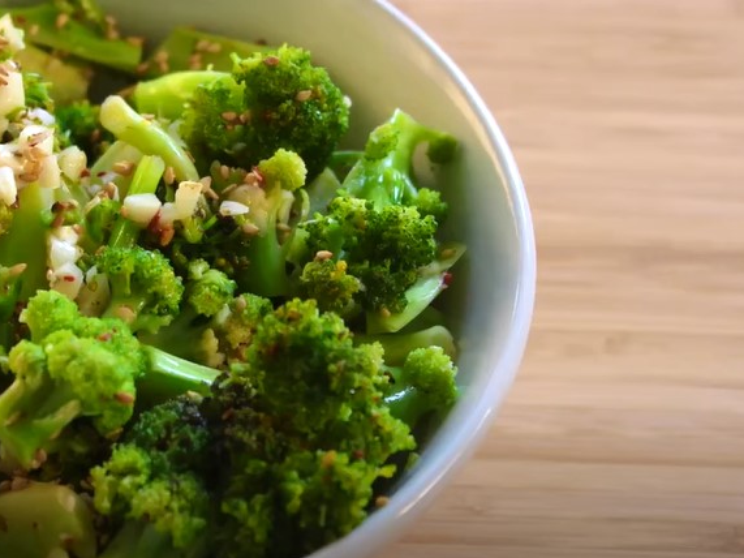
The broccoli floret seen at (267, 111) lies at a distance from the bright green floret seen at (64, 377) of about 9.8 cm.
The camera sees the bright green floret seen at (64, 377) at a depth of 30.6 cm.
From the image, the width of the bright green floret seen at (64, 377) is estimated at 3.4 cm.
